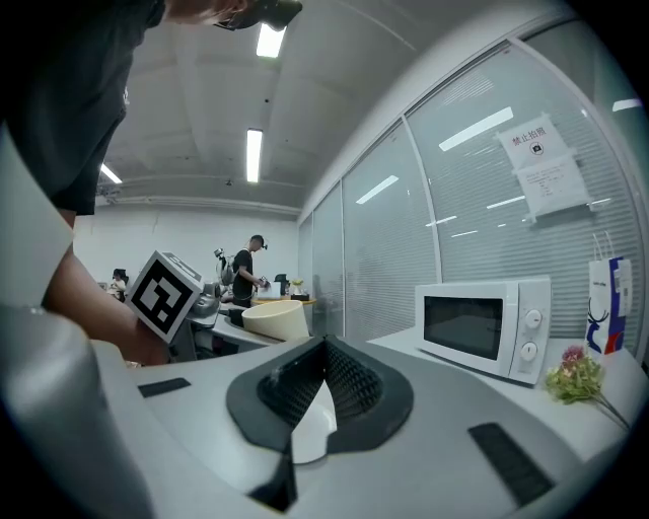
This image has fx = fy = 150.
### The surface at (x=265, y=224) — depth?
about 345.5 centimeters

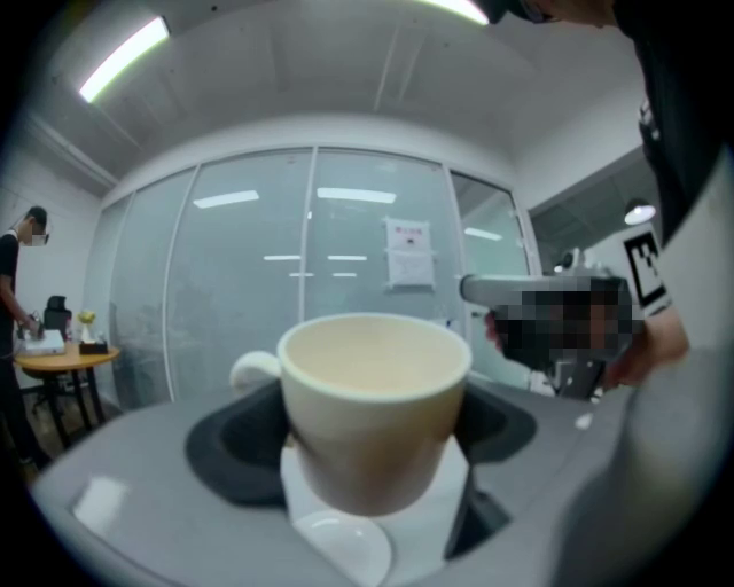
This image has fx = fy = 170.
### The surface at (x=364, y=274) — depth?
about 102.1 centimeters

